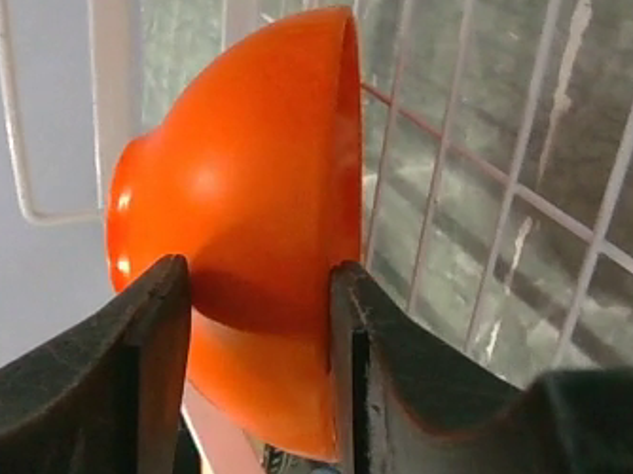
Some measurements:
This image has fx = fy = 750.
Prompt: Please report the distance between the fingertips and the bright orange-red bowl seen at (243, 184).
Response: 1.8 cm

